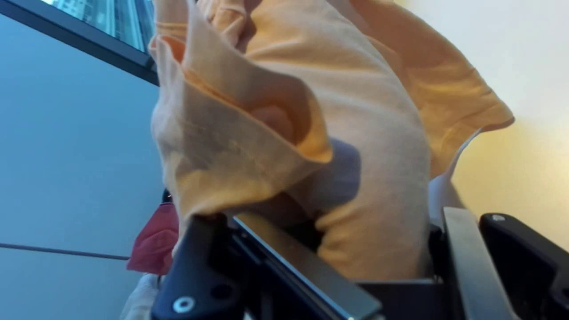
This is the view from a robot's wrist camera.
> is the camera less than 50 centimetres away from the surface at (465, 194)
yes
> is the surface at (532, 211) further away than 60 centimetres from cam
no
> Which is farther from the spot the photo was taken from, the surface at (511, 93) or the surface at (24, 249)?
the surface at (24, 249)
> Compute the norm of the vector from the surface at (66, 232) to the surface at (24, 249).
about 9.9 centimetres
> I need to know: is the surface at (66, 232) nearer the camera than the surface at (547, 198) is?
no
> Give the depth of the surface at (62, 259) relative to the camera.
about 83.4 centimetres
